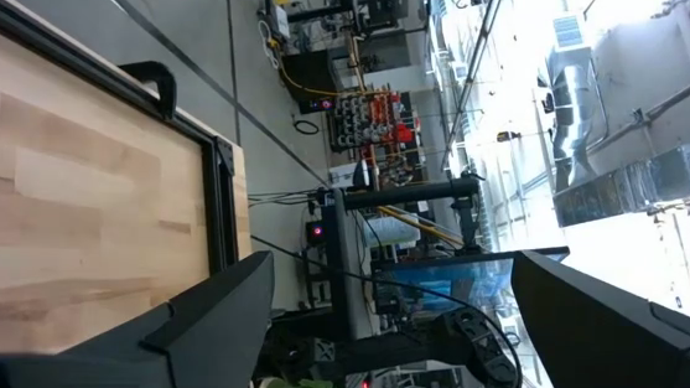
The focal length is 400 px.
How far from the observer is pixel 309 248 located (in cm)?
429.3

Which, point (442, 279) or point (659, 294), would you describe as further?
point (659, 294)

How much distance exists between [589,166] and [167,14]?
11.519 feet

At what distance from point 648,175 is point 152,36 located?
3002 millimetres

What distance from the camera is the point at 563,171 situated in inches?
143.53

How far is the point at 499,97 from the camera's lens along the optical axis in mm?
4827

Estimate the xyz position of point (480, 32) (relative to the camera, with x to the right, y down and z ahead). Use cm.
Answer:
(169.6, -201.9, 496.2)

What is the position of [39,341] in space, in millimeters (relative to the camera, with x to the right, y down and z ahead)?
(-259, 125, 346)

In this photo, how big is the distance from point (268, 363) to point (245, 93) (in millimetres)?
3115

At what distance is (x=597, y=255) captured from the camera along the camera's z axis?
10.885ft

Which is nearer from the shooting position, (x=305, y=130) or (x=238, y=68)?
(x=238, y=68)

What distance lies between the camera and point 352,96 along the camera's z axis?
525.4 centimetres

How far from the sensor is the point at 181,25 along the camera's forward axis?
8.380 feet

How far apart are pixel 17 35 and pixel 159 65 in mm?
191

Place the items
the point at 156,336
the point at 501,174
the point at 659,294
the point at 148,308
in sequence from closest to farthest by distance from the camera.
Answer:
the point at 156,336 < the point at 148,308 < the point at 659,294 < the point at 501,174

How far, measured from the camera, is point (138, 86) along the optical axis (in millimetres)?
516

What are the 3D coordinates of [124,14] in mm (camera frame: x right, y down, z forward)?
(-1081, -882, 2000)

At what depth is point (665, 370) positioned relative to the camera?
59 millimetres

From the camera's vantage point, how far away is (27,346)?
1.103 feet

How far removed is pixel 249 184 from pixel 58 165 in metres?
2.878

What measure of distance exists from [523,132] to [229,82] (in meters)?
3.088

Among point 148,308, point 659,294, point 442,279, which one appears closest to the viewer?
point 148,308

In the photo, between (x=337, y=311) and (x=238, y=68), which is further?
(x=238, y=68)
